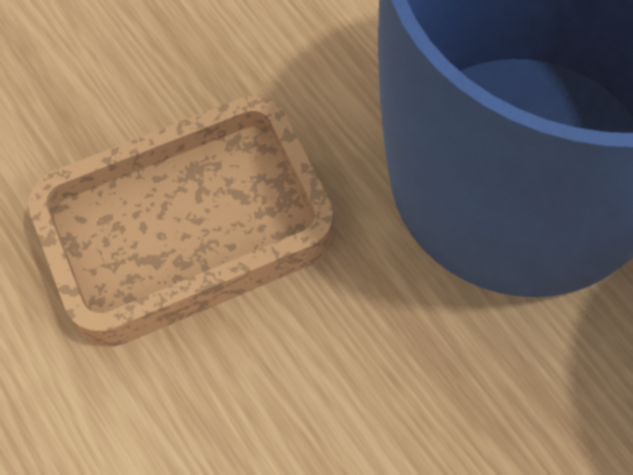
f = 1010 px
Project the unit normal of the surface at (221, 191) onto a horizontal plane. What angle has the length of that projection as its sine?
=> 0 degrees
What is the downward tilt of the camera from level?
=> 66 degrees
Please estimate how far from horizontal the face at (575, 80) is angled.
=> 0 degrees
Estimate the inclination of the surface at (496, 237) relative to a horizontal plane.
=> 86 degrees
